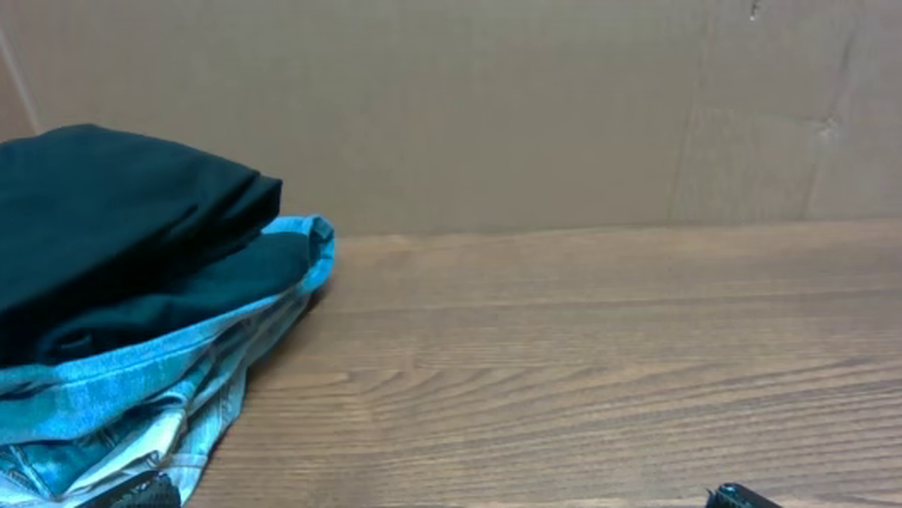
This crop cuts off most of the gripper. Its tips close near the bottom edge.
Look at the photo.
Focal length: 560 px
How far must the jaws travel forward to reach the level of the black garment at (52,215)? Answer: 0.219 meters
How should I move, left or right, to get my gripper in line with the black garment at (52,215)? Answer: left
